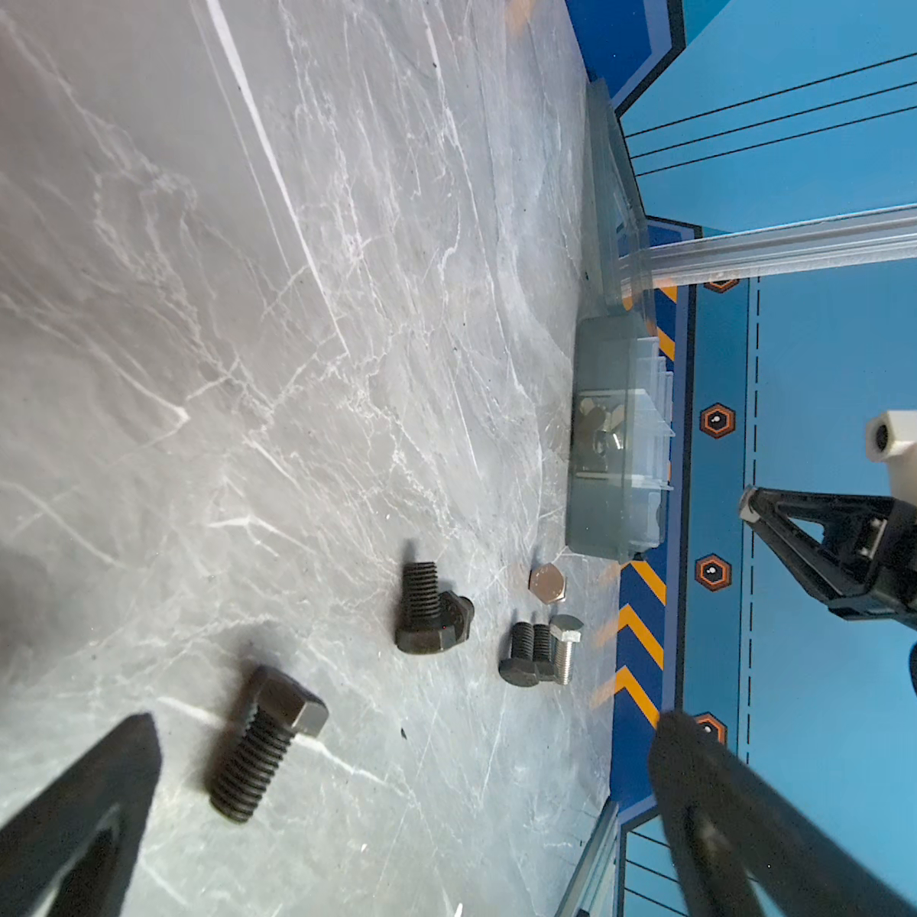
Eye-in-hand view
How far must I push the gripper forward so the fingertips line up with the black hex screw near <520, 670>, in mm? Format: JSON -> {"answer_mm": 160}
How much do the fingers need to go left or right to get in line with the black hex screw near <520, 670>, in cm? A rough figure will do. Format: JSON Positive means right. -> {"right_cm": 7}
